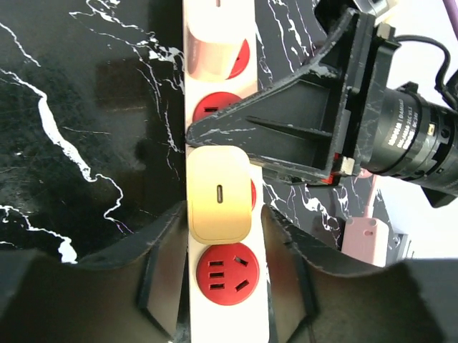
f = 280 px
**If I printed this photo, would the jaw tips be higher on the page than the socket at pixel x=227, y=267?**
yes

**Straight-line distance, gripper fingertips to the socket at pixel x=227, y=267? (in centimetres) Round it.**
4 centimetres

